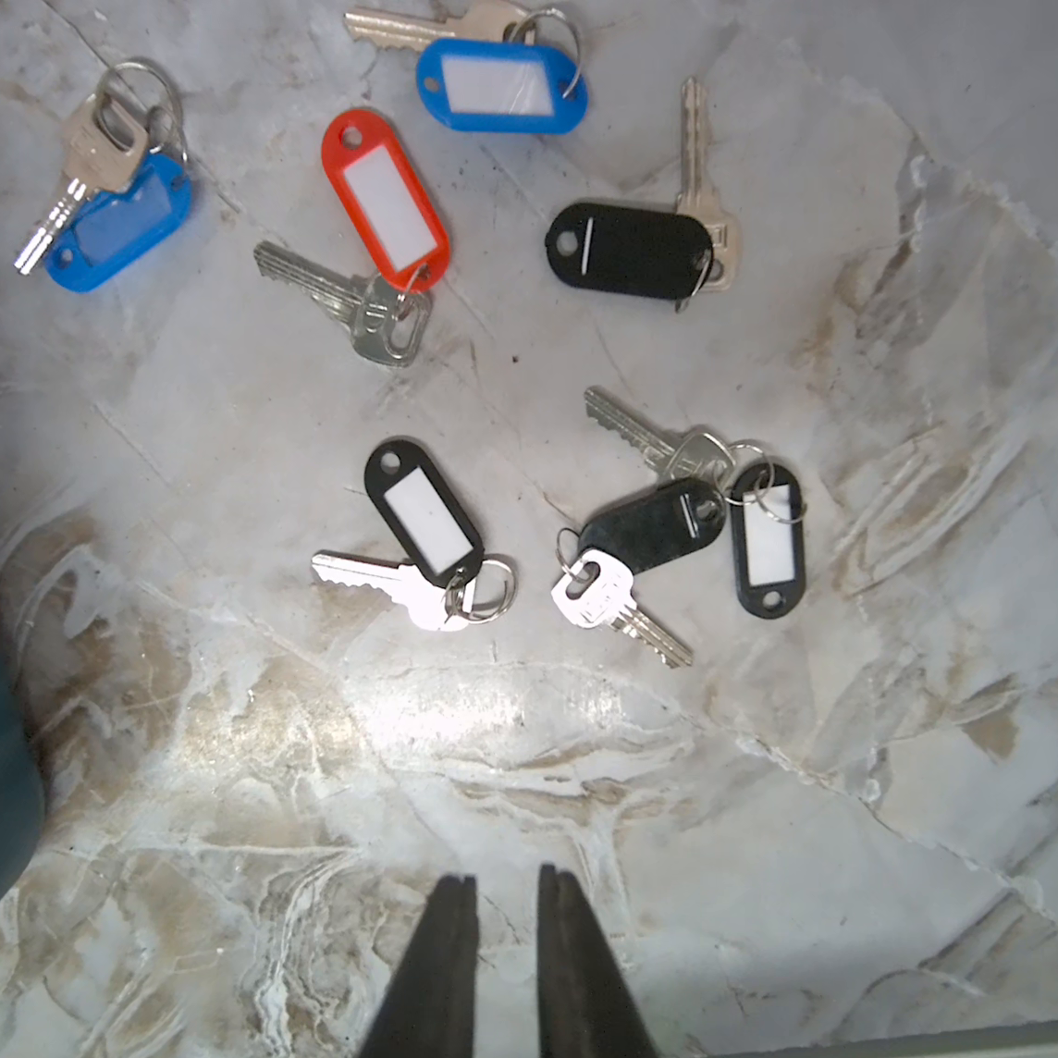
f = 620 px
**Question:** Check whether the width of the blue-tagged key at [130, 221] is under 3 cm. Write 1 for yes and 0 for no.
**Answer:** 1

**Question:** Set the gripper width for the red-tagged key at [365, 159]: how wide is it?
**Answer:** 2.2 cm

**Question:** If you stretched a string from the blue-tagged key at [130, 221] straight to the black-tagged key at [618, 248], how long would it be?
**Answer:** 13.8 cm

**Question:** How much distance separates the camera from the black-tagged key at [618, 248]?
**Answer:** 18.1 cm

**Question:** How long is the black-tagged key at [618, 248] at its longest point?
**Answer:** 4.8 cm

